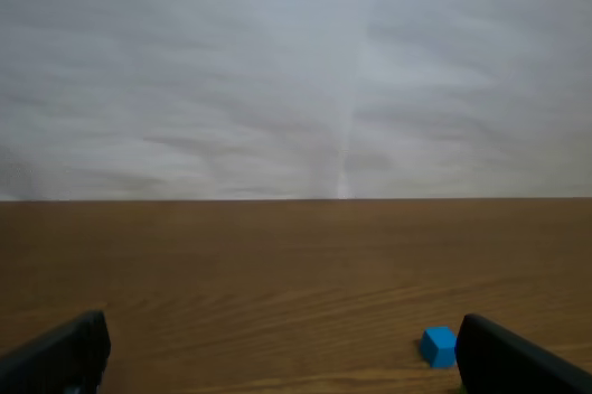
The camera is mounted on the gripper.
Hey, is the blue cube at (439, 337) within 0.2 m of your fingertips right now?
no
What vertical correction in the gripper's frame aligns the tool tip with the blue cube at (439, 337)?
0.205 m down
